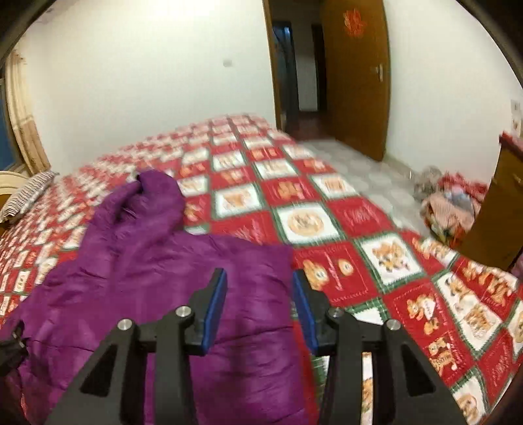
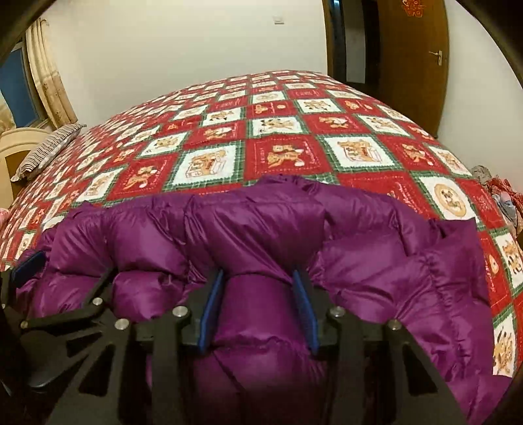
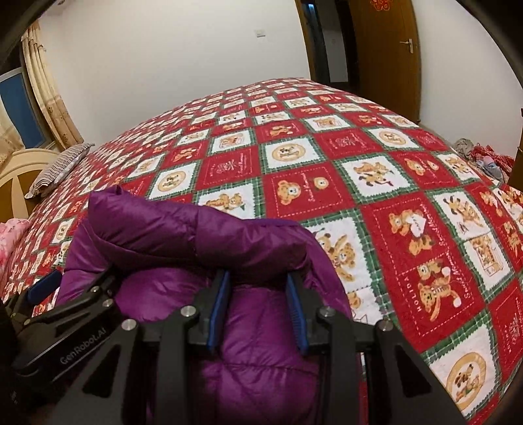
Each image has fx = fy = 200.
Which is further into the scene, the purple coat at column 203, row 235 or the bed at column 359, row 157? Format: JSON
{"value": "bed"}
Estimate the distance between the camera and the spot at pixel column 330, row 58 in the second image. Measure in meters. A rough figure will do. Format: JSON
{"value_m": 1.4}
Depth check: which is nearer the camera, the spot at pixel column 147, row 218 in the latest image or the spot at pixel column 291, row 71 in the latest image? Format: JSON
{"value": "spot at pixel column 147, row 218 in the latest image"}
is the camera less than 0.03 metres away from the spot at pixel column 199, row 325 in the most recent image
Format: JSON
{"value": false}
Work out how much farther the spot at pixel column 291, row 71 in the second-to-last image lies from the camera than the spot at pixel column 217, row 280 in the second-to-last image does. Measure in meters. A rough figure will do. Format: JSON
{"value_m": 0.6}
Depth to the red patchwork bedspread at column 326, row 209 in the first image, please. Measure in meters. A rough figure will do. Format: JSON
{"value_m": 0.3}
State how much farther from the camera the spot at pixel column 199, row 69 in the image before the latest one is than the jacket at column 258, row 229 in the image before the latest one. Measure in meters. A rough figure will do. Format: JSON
{"value_m": 1.2}
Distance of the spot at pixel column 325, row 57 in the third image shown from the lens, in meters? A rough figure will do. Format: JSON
{"value_m": 2.6}
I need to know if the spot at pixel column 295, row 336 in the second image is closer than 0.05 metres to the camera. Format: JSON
{"value": false}
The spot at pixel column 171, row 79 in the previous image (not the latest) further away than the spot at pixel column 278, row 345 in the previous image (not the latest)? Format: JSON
{"value": true}
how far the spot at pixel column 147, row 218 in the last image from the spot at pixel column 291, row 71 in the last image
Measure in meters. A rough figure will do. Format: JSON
{"value_m": 2.2}
